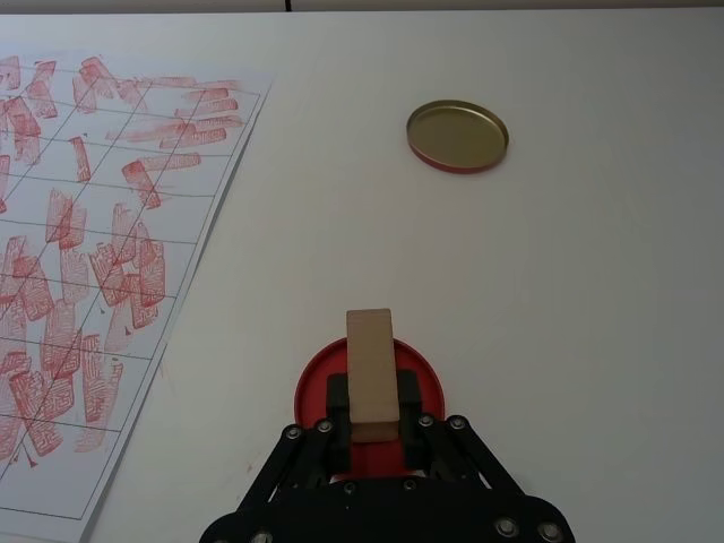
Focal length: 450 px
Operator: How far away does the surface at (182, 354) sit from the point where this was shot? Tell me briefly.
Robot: From the lens, the surface at (182, 354) is about 8.3 in away.
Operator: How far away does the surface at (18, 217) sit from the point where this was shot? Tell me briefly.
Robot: From the lens, the surface at (18, 217) is about 9.7 in away.
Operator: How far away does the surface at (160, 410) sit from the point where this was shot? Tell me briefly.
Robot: From the lens, the surface at (160, 410) is about 7.8 in away.
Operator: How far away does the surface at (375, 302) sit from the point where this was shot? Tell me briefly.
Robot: From the lens, the surface at (375, 302) is about 9.1 in away.
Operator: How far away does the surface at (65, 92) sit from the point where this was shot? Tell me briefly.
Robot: From the lens, the surface at (65, 92) is about 11.9 in away.
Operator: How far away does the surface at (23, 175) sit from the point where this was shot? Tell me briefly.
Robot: From the lens, the surface at (23, 175) is about 10.3 in away.
